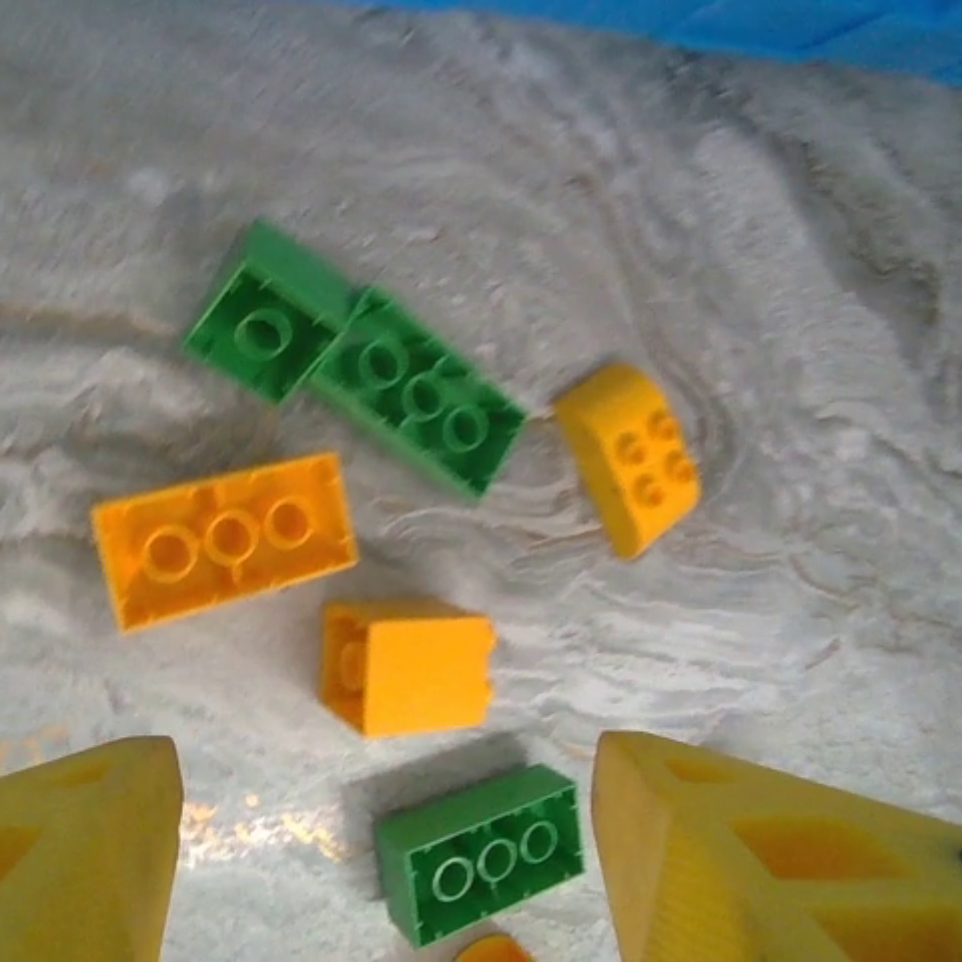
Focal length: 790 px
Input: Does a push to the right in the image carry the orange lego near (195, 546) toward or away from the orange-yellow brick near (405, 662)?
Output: toward
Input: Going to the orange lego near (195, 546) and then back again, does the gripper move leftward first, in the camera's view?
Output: yes
